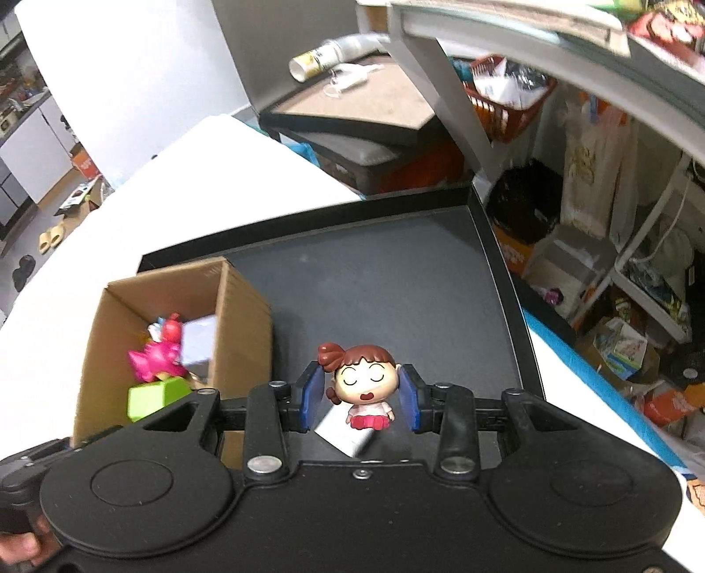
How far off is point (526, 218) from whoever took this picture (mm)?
615
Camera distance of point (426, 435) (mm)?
249
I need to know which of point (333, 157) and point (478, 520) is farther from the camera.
point (333, 157)
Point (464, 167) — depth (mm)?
739
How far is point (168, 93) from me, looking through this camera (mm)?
1132
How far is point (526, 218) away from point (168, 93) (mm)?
1565
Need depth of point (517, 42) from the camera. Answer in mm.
158
